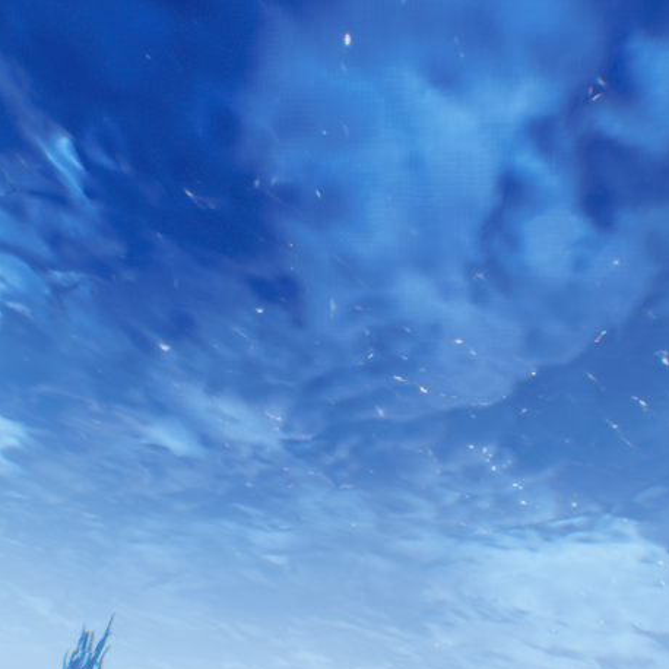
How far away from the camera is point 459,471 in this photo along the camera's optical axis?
12.2 metres

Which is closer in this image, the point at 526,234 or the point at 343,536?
the point at 526,234

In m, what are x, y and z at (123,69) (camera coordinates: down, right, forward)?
(-3.63, -2.91, 6.33)

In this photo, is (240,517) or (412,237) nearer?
(412,237)

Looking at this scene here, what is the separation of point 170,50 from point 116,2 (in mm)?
782

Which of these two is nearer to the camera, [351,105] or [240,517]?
[351,105]

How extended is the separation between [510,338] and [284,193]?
4.88m

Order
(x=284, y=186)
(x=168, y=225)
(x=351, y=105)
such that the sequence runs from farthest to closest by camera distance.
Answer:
1. (x=168, y=225)
2. (x=284, y=186)
3. (x=351, y=105)

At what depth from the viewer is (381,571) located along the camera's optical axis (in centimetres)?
1775

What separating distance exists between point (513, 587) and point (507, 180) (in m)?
15.8

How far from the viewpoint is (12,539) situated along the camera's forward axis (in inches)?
843

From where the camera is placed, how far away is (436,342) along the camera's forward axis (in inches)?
362

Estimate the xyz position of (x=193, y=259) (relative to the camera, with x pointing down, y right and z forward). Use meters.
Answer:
(-1.37, -2.60, 8.44)

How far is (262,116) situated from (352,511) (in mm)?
11895

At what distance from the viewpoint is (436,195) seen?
7132 mm

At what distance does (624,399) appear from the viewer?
9.68 meters

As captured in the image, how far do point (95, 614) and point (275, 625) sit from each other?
14035 millimetres

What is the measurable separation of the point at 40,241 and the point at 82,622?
119ft

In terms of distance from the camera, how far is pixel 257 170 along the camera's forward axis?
7138mm

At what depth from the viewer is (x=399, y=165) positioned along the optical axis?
6.88 meters

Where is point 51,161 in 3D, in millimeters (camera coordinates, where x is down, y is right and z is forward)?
(-2812, -4613, 7383)

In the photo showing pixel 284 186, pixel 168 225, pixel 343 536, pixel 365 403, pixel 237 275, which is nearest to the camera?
pixel 284 186

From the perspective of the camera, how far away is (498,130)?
6432mm
